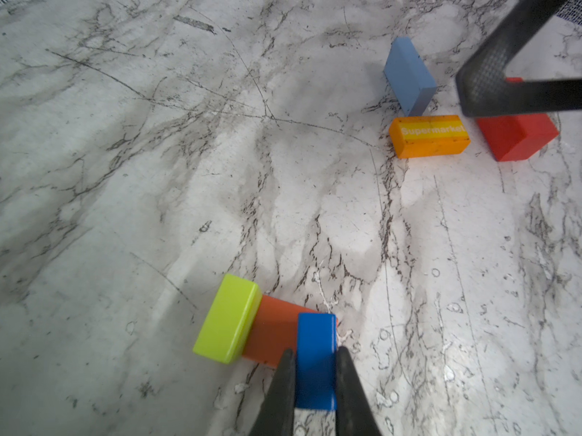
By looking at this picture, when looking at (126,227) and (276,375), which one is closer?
(276,375)

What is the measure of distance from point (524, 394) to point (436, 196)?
0.405 ft

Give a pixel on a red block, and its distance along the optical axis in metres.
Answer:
(517, 135), 0.175 metres

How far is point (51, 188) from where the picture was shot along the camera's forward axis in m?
0.172

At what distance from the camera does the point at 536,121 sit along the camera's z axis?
17.3 cm

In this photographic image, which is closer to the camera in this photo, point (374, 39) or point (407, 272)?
point (407, 272)

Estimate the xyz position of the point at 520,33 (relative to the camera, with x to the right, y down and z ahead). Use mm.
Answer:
(72, -54, 72)

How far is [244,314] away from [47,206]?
6.15 inches

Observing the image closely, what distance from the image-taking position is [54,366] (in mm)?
131

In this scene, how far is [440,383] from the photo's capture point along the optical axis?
12.8 cm

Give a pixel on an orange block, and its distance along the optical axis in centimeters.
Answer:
[430,135], 18.4 centimeters

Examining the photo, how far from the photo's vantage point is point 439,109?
0.711 ft

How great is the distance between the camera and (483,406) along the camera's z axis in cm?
12.4

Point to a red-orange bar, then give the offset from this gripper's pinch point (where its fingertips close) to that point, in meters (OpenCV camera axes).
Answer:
(271,334), offset (-0.016, 0.002, 0.031)

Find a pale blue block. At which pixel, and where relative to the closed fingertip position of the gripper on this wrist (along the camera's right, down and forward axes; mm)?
(410, 75), offset (92, -163, 105)

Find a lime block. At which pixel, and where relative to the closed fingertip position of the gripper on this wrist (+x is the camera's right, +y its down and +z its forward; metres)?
(227,319), offset (-0.032, -0.015, 0.006)

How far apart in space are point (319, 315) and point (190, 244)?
0.328ft

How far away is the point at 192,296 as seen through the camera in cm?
14.6

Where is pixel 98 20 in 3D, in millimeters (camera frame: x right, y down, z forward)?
(-176, -170, 245)

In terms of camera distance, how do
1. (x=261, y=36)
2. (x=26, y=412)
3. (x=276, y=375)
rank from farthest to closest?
(x=261, y=36) > (x=26, y=412) > (x=276, y=375)

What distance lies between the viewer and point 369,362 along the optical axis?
132 millimetres

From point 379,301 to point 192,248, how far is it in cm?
12.0
